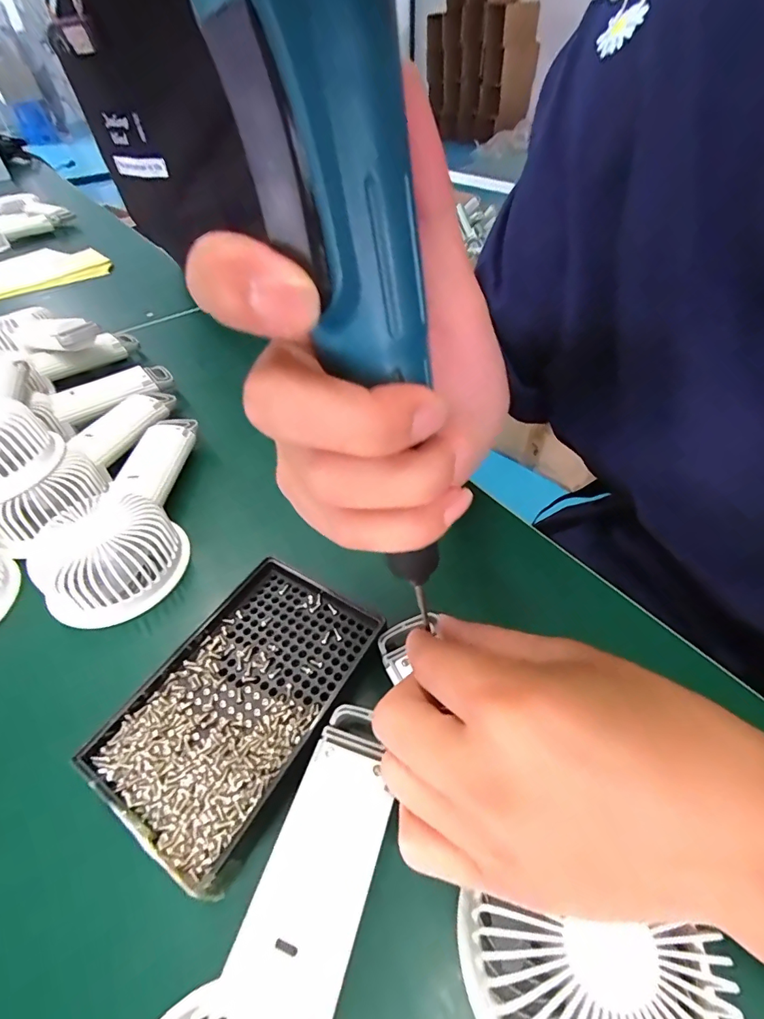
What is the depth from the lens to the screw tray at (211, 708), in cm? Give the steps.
Edges: (301, 574), (138, 843)
Physical size parallel to the image plane ~ 16.7 cm
Apparent size = sqrt((301 - 138)**2 + (843 - 574)**2) = 315 px
Focal length ~ 440 px
Depth = focal length * physical size / apparent size = 440 * 16.7 / 315 = 23.3 cm
